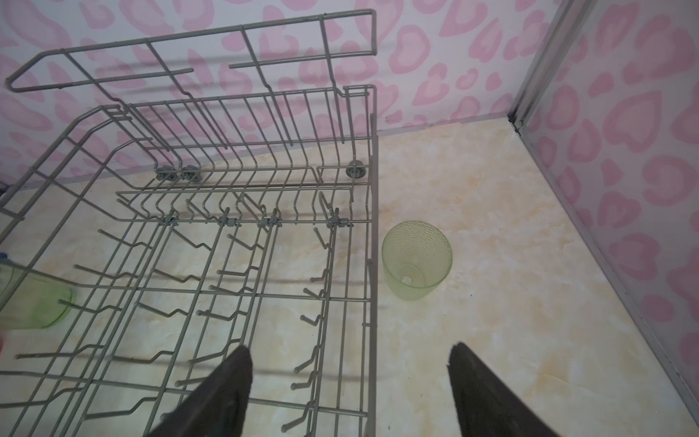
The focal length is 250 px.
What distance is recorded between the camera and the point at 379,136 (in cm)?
52.4

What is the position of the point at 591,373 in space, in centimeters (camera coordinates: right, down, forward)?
(28.2, 16.6, 28.2)

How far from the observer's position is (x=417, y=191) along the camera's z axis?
17.00 inches

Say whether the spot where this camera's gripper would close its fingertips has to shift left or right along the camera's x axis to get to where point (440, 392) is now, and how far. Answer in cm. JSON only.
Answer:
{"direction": "right", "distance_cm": 11.1}

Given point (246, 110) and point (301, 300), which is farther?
point (246, 110)

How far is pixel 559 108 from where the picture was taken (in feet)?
1.455

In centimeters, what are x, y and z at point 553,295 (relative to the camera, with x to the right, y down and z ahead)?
(27.6, 9.4, 32.6)

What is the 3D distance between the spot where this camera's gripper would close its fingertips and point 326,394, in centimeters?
25.3

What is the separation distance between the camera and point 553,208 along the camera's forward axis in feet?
1.271

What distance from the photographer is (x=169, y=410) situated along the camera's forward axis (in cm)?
30.7

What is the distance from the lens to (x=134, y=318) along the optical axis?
37.1 cm

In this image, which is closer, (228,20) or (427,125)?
(228,20)

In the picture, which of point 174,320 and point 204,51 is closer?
point 174,320

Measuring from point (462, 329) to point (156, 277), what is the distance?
0.473 meters

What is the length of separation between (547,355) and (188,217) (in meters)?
0.580

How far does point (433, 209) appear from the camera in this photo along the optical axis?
0.410 m

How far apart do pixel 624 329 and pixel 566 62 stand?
1.310ft

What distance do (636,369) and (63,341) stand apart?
759 millimetres

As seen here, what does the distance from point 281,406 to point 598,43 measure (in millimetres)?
647

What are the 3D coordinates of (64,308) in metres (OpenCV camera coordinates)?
(-0.456, 0.133, 0.392)

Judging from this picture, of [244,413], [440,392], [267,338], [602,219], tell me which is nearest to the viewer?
[244,413]

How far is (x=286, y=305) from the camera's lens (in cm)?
35.6

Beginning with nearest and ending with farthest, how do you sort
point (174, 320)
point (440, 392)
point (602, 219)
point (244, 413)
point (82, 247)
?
point (244, 413) < point (440, 392) < point (174, 320) < point (602, 219) < point (82, 247)

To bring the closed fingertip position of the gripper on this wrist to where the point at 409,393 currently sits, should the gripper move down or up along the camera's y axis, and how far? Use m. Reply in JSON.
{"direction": "down", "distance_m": 0.143}

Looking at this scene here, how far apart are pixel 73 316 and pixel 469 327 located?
0.596 metres

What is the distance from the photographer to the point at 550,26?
40.2 centimetres

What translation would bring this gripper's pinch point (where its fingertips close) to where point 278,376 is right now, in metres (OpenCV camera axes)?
(-0.088, 0.137, 0.219)
